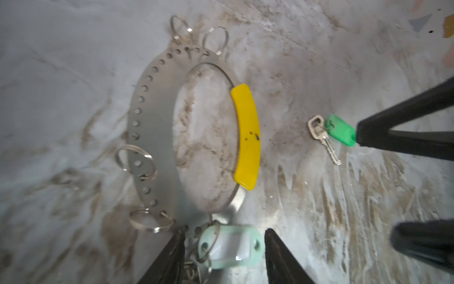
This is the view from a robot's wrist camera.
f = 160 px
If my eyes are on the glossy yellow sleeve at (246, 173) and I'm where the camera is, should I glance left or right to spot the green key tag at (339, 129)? right
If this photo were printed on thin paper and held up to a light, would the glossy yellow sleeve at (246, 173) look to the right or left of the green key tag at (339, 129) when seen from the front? left
